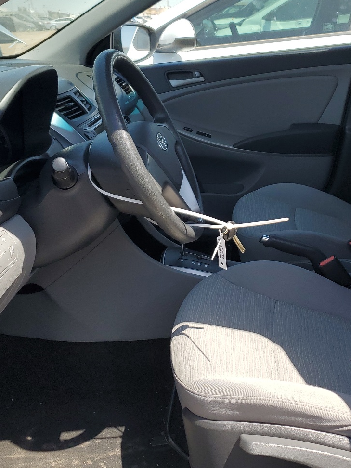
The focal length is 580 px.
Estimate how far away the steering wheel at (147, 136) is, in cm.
104.0
